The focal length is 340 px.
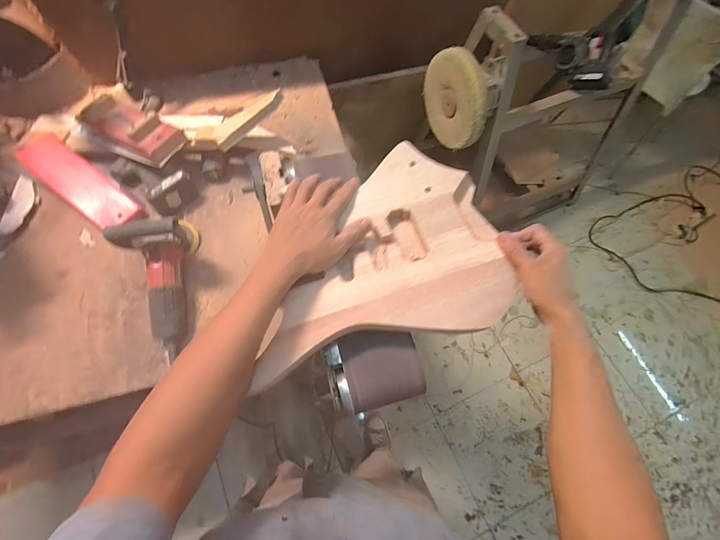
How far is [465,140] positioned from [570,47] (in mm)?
585

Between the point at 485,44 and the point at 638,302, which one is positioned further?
the point at 638,302

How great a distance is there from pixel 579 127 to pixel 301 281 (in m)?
1.98

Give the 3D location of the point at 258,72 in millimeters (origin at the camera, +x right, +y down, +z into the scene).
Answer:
(-307, -595, 1019)

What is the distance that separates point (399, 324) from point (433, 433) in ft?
3.42

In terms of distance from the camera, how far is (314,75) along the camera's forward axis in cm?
101.7

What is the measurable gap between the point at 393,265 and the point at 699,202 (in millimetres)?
2080

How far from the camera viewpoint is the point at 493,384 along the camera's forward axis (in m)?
1.37

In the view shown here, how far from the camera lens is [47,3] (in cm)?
76.7

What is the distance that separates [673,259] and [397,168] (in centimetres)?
165.5

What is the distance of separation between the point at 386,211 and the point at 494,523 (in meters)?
1.25

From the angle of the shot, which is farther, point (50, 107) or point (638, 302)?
point (638, 302)

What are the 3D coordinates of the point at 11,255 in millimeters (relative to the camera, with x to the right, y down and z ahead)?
(-780, -32, 756)

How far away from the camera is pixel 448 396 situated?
135.7 cm

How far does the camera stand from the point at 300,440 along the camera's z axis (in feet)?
3.96

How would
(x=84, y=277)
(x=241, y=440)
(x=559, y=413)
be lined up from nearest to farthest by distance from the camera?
(x=559, y=413)
(x=84, y=277)
(x=241, y=440)

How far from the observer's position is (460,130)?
974mm

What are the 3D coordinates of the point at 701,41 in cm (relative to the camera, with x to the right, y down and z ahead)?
(132.1, -88.4, 130.8)

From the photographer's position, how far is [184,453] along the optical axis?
280 millimetres

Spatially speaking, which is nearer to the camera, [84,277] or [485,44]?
[84,277]

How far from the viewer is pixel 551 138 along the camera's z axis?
188.6cm

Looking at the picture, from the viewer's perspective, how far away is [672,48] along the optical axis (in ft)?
4.54

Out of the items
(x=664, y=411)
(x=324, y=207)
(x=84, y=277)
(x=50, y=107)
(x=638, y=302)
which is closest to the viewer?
(x=324, y=207)
